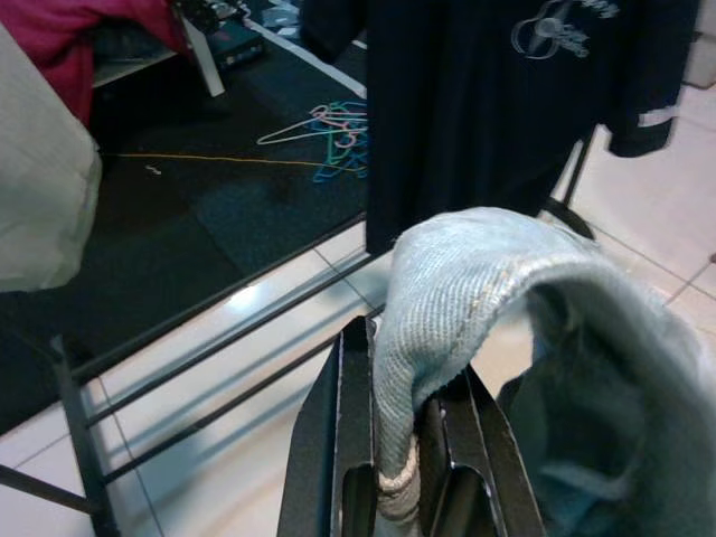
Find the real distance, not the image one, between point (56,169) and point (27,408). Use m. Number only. 0.766
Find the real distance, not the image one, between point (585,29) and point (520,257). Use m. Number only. 0.550
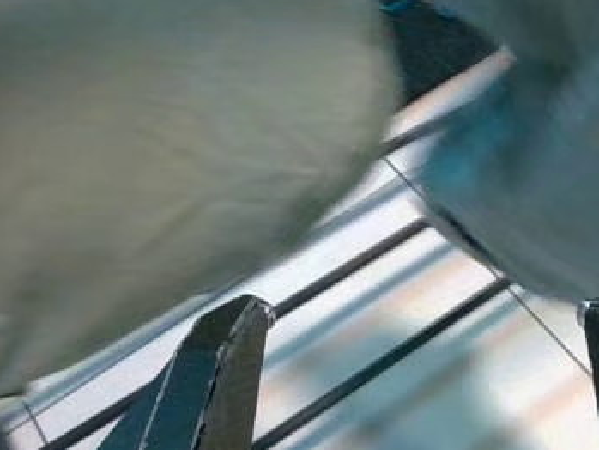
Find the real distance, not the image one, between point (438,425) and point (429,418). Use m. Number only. 0.012
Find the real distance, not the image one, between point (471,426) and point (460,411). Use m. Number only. 0.021
